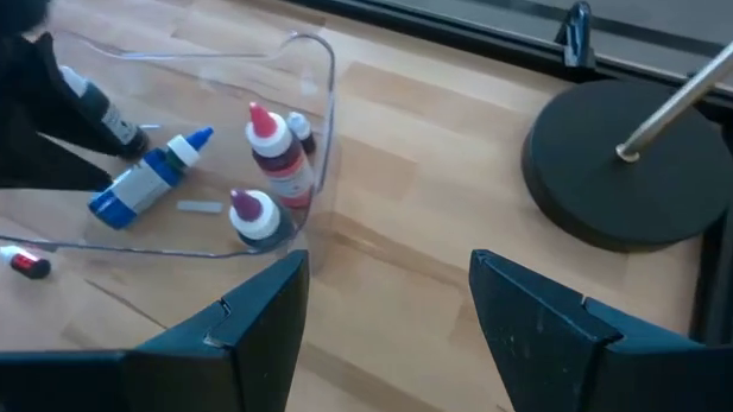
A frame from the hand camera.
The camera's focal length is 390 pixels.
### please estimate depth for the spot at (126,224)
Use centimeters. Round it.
The camera is separated from the spot at (126,224) by 33 centimeters.

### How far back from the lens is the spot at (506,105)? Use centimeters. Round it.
The z-distance from the camera to the spot at (506,105) is 37 centimeters.

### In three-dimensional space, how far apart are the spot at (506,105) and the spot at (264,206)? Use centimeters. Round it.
A string stretched from the spot at (506,105) to the spot at (264,206) would measure 26 centimeters.

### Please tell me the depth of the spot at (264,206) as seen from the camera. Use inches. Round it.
The camera is separated from the spot at (264,206) by 9 inches.

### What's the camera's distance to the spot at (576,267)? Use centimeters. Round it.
Seen from the camera, the spot at (576,267) lies at a depth of 30 centimeters.

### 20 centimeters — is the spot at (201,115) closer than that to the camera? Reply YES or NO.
NO

